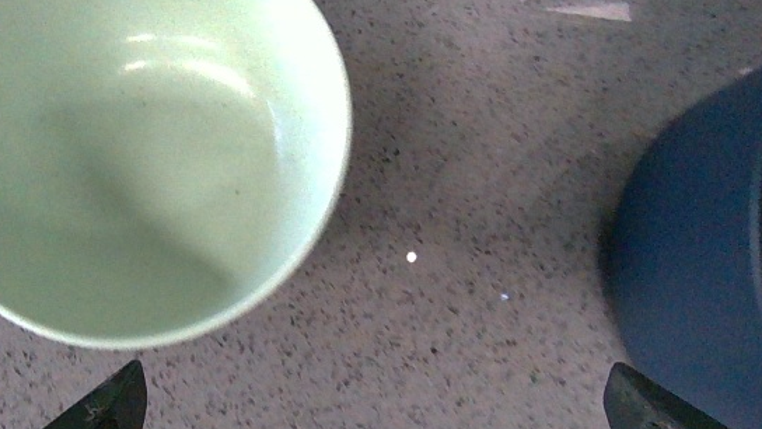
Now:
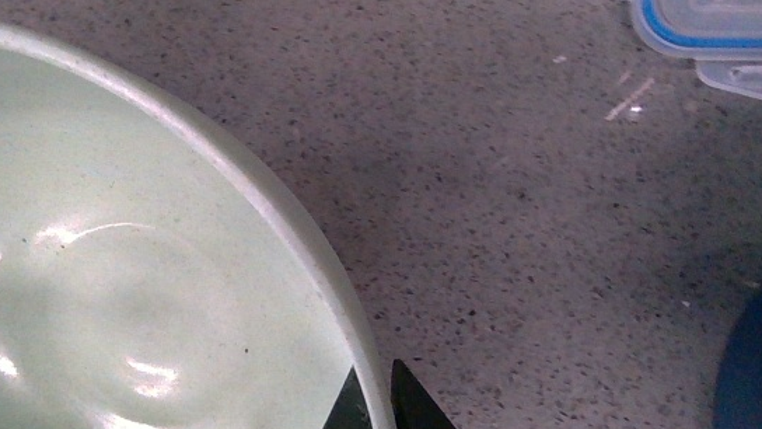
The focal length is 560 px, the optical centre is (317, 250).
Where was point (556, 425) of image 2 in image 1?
[471, 260]
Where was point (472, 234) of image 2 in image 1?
[401, 78]
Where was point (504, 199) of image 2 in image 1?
[433, 46]
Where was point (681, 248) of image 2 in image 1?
[593, 100]
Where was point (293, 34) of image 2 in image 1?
out of view
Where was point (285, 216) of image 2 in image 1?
moved
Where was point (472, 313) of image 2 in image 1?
[397, 153]
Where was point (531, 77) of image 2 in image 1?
out of view
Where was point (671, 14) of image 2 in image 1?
out of view
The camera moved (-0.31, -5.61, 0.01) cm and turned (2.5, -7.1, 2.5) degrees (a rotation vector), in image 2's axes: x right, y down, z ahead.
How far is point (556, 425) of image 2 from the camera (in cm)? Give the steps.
In image 1: (471, 260)
Lens distortion: small
Corrected for the turn = (471, 260) rotated by (-2.5, 7.1, -2.5) degrees = (550, 277)
Parallax in y = 277 - 425 = -148 px
Pixels from centre = 277 - 250 = 27 px
Depth = (focal length × move down - pixels from centre × move ahead) / parallax = (560 × (-5.61) - 27 × 0.01) / (-148) = (-3141.6 - 0.27) / (-148) = -3141.87 / (-148) = 21.2 cm
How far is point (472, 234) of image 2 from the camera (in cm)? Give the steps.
In image 1: (401, 78)
Lens distortion: small
Corrected for the turn = (401, 78) rotated by (-2.5, 7.1, -2.5) degrees = (465, 95)
Parallax in y = 95 - 234 = -139 px
Pixels from centre = 95 - 250 = -155 px
Depth = (focal length × move down - pixels from centre × move ahead) / parallax = (560 × (-5.61) - (-155) × 0.01) / (-139) = (-3141.6 - (-1.55)) / (-139) = -3140.05 / (-139) = 22.6 cm
